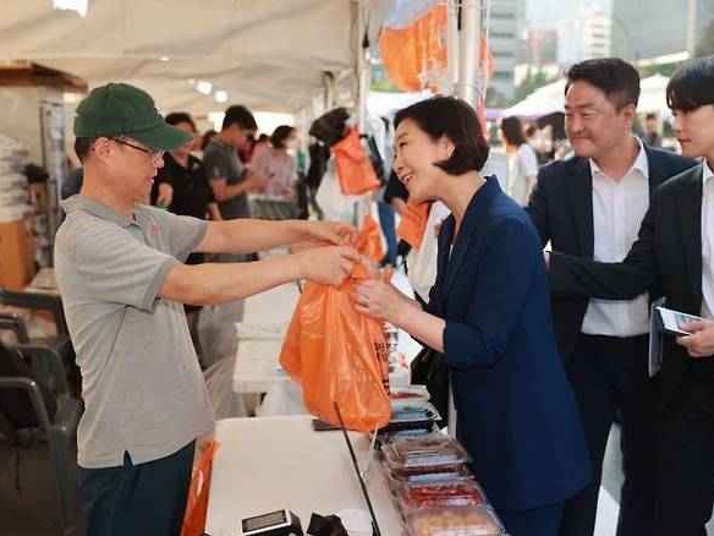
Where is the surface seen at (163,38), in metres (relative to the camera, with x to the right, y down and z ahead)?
(-0.93, -1.10, 3.46)

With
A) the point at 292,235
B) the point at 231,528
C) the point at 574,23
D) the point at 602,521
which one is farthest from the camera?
the point at 574,23

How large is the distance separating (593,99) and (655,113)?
10.8 m

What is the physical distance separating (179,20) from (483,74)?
1665 millimetres

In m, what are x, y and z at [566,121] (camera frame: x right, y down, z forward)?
(0.70, -0.49, 2.44)

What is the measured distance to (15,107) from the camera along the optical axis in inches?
257

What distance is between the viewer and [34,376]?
369 centimetres

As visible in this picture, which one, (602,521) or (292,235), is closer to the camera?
(292,235)

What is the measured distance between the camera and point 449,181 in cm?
175

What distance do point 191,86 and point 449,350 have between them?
301 inches

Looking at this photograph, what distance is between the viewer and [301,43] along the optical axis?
3.72 m

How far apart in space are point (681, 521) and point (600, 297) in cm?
72

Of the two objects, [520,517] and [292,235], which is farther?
[292,235]

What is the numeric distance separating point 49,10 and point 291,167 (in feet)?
25.1

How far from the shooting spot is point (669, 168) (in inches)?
96.2

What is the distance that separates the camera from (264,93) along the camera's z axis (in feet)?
28.2

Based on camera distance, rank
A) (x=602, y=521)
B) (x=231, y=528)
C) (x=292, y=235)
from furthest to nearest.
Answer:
(x=602, y=521), (x=292, y=235), (x=231, y=528)

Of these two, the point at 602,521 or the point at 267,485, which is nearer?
the point at 267,485

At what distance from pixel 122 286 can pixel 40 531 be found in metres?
2.25

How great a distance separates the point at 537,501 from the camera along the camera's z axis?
5.51 ft

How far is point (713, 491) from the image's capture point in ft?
7.30

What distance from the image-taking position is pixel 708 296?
2.17 m

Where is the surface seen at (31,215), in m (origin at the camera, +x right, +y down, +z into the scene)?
(-2.74, -0.44, 6.04)
